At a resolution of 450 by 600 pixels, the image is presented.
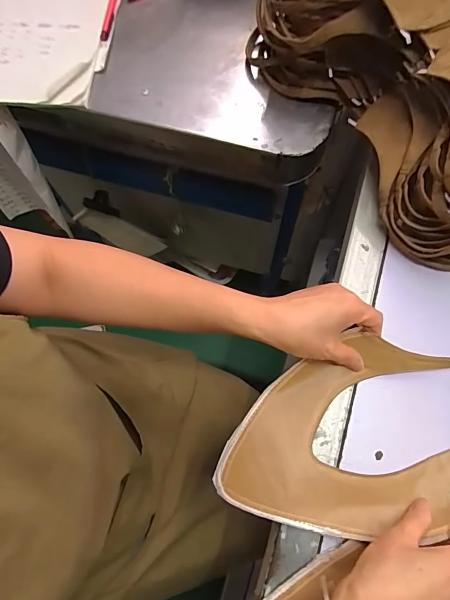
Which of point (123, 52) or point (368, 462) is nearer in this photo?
point (368, 462)

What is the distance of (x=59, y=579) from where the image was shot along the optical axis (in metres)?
0.27

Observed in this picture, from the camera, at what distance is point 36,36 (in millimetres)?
528

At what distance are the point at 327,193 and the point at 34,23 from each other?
49.5 cm

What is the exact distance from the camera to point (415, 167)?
0.39 meters

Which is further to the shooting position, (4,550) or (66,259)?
(66,259)

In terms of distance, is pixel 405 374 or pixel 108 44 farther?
pixel 108 44

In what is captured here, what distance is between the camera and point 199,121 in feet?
1.53

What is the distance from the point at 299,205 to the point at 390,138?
305 mm

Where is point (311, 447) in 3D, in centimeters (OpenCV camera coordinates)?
(8.5, 14.6, 34.6)

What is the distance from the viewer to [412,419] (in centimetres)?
35.8

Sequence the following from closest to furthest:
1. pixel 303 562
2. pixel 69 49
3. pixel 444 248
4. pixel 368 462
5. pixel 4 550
pixel 4 550, pixel 303 562, pixel 368 462, pixel 444 248, pixel 69 49

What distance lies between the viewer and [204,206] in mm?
742

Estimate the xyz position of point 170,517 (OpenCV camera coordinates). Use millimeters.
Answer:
(-74, 298, 473)

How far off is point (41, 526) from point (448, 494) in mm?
351

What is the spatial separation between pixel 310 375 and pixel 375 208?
212 mm

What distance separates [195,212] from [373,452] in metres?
0.57

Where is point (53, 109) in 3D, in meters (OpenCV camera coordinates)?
(-0.217, -0.236, 0.494)

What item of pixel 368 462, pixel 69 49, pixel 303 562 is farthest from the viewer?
pixel 69 49

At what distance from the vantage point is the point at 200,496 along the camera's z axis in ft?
1.67

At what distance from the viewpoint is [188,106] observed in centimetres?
48.3

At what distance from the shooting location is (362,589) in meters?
0.25

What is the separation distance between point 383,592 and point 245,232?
2.166ft
